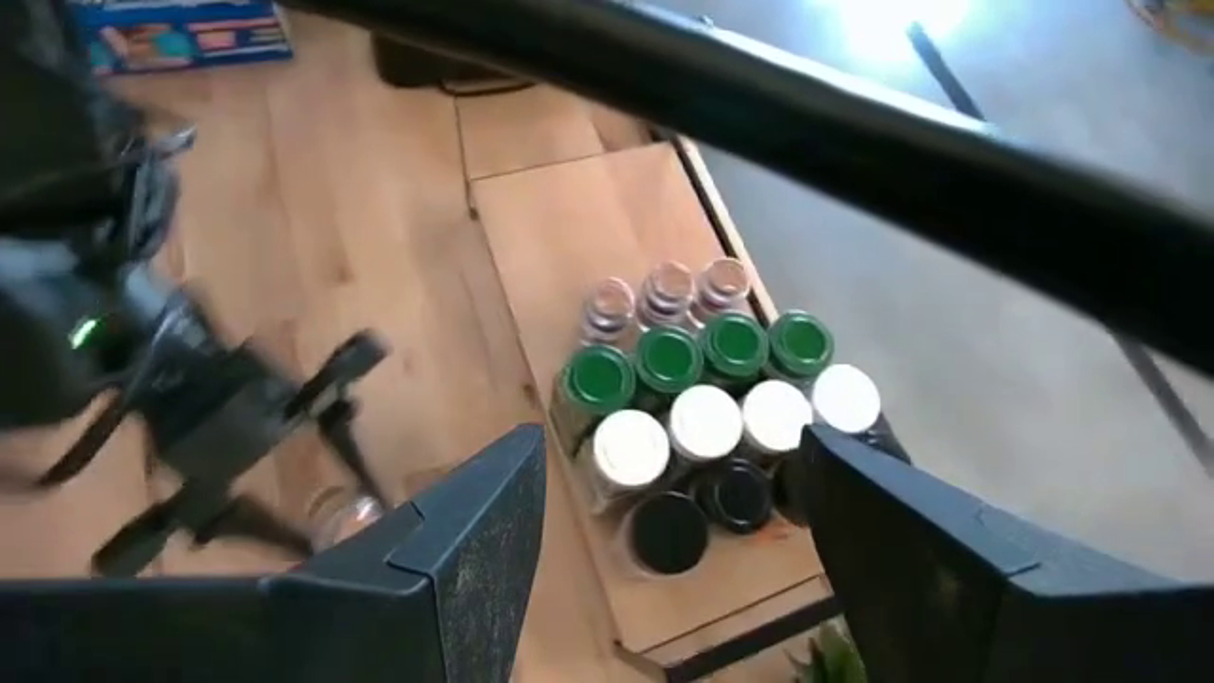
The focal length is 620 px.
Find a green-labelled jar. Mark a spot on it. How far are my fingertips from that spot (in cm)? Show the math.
Where the fingertips would meet: pixel (678, 448), depth ≈ 10.9 cm
Green-labelled jar: pixel (799, 334), depth ≈ 40.5 cm
Ahead = object depth − fingertip depth = 40.5 − 10.9 = 29.6 cm
Right of the fingertips ≈ 10.9 cm
Down from the fingertips ≈ -2.5 cm
Total distance = √(ahead² + right² + down²) = √(29.6² + 10.9² + (-2.5)²) = 31.6 cm
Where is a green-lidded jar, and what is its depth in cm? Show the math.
Position in the image: (668, 350)
Edge pixels: (667, 407), (670, 327)
Span in the image = √((670 − 667)² + (407 − 327)²) = 80 px
Physical span ≈ 5.0 cm
Distance from the camera = focal length × physical span ÷ span in the image = 620 × 5.0 ÷ 80 = 38.8 cm
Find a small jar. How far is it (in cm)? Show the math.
Position in the image: (626, 452)
Edge pixels: (601, 424), (638, 490)
Span in the image = √((638 − 601)² + (490 − 424)²) = 76 px
Physical span ≈ 4.3 cm
Distance from the camera = focal length × physical span ÷ span in the image = 620 × 4.3 ÷ 76 = 35.1 cm
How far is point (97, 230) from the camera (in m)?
0.282
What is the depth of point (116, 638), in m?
0.035
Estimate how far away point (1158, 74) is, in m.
2.146
